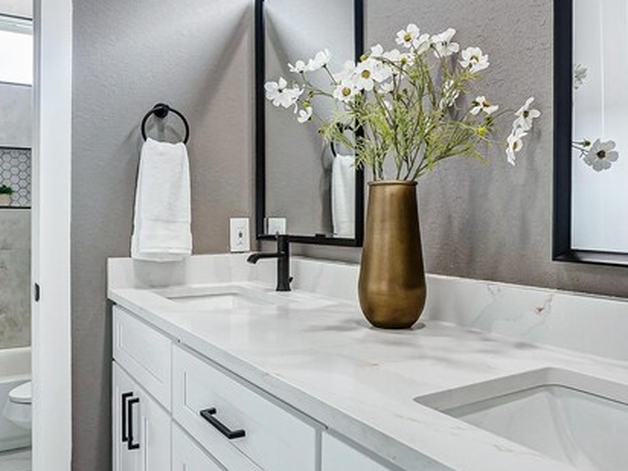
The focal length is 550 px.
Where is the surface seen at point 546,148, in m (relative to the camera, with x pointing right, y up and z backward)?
(0.44, 0.17, -1.06)

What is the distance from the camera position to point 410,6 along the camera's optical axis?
139cm

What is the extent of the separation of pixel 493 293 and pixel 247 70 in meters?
1.26

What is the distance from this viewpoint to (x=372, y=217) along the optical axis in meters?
1.13

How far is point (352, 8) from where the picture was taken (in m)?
1.58

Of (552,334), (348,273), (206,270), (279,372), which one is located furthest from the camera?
(206,270)

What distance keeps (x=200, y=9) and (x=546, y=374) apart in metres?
1.59

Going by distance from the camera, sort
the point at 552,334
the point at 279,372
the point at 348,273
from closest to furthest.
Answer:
the point at 279,372
the point at 552,334
the point at 348,273

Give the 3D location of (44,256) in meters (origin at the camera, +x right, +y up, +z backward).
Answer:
(-0.80, -0.06, -1.61)

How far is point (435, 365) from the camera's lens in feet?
2.84

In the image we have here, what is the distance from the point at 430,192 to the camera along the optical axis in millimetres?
1327

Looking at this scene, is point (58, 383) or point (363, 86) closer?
point (363, 86)

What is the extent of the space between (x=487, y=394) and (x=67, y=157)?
1379 millimetres

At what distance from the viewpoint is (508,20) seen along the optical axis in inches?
44.8

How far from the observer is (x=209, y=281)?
187 centimetres

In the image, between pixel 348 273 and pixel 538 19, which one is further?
pixel 348 273

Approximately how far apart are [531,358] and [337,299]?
0.71 m

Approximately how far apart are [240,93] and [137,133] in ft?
1.32

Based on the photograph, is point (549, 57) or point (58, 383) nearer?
point (549, 57)

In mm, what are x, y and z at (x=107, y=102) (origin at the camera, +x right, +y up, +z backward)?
(-648, 415, -1701)

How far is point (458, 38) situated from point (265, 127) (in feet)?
2.74

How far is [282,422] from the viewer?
756mm

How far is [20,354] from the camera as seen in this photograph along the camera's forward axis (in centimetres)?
319
